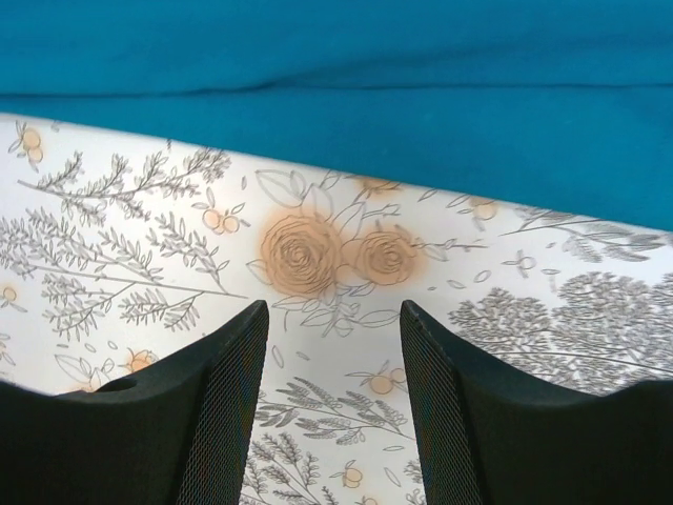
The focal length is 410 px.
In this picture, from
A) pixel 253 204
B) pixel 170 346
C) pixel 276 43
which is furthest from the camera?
pixel 170 346

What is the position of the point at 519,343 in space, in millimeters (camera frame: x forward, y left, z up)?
(192, -86, -40)

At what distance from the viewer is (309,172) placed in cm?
19.0

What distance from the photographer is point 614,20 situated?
0.152m

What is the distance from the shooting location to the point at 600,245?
0.175 metres

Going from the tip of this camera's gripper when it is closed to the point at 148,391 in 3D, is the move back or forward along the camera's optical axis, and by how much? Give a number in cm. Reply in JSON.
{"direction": "back", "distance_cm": 8.0}

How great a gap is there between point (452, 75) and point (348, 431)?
0.181 m

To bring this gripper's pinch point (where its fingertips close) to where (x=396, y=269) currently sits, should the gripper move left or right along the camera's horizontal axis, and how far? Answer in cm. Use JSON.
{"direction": "right", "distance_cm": 3.0}

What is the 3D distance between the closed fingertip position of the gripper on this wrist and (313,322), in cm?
6.2

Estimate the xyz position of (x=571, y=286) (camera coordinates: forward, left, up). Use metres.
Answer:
(0.182, -0.104, -0.013)

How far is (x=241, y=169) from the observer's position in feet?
0.641

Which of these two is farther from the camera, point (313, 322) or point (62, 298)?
point (62, 298)

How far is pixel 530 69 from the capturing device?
16.1 cm

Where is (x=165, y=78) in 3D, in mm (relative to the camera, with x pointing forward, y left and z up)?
(186, 78, 81)

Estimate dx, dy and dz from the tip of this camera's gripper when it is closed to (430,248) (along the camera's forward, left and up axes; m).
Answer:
(0.040, -0.044, 0.023)

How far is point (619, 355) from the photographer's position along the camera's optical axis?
0.608 feet

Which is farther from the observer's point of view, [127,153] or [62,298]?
[62,298]

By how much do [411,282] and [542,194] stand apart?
6.7 cm

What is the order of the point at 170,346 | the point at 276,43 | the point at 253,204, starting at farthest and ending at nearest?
the point at 170,346 → the point at 253,204 → the point at 276,43

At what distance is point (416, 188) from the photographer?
0.183 metres

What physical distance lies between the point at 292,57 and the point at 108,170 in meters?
0.110

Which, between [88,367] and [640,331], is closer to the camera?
[640,331]

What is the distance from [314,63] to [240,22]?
0.037m

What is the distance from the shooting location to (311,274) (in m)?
0.202

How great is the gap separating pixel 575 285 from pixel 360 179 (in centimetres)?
10.6

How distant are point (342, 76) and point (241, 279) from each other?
10.7 cm

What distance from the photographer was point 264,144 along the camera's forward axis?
187 mm
